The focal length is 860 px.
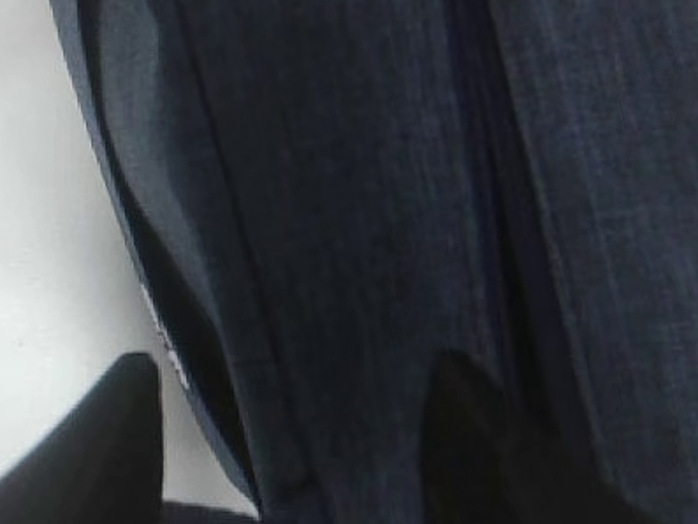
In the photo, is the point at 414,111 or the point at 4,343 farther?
the point at 4,343

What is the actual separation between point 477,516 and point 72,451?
0.044 metres

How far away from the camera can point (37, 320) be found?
0.295 metres

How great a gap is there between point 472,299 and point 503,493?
0.134 feet

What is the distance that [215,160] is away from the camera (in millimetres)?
111

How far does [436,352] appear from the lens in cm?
12.5

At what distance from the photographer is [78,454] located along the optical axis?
9.1 centimetres

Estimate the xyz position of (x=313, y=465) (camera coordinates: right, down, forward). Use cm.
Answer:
(-0.5, 2.8, 12.2)

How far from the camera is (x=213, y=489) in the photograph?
0.318m

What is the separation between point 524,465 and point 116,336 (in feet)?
0.765

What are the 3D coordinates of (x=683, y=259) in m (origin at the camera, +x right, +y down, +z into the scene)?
(0.053, -0.001, 0.144)

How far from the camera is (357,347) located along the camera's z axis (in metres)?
0.120

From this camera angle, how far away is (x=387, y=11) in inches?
4.55

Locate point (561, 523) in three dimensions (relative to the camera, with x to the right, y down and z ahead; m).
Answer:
(0.019, 0.023, 0.082)

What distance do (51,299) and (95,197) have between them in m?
0.038

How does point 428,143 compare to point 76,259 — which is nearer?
point 428,143

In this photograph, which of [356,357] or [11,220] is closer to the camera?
[356,357]

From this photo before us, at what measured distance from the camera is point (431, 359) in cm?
12.5

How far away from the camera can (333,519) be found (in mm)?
123

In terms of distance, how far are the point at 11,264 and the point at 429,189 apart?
21.2 cm

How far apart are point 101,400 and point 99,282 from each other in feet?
0.673
